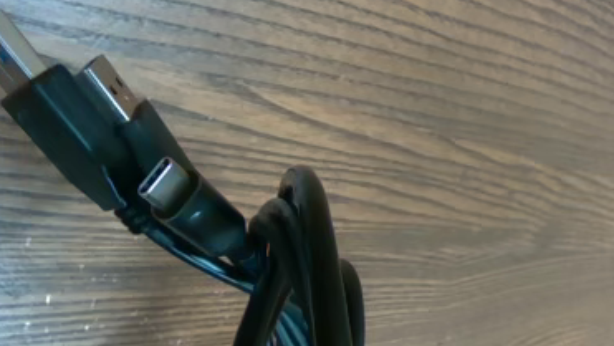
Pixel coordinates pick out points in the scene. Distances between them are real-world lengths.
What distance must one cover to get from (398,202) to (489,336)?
215 mm

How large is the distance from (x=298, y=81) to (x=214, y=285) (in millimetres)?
90

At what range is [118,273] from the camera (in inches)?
7.72

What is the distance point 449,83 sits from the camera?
0.277 metres

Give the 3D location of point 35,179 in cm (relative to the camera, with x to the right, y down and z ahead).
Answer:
(-8.1, 0.2, 16.9)

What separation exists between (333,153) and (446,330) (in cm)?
20.1

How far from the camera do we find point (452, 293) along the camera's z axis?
14.19 inches

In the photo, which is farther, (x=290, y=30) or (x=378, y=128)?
(x=378, y=128)

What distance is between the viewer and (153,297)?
0.208m

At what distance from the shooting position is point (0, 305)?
0.174 metres

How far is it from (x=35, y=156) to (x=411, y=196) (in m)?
0.186

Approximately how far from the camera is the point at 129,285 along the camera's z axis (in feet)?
0.658

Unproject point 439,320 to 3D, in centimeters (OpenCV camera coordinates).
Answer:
(9.3, 10.3, 36.3)

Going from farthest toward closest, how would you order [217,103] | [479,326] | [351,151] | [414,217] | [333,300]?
[479,326], [414,217], [351,151], [217,103], [333,300]

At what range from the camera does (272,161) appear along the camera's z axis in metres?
0.223

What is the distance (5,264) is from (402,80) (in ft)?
0.579

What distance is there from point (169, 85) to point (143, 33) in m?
0.018

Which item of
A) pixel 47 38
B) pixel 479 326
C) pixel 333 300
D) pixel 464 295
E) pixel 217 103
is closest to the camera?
pixel 333 300

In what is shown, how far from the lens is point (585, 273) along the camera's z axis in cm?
52.6

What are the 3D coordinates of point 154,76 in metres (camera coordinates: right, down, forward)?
(-0.048, -0.030, 0.181)

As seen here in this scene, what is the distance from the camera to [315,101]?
0.741ft

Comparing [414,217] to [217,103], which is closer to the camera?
[217,103]

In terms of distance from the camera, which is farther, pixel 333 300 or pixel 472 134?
pixel 472 134
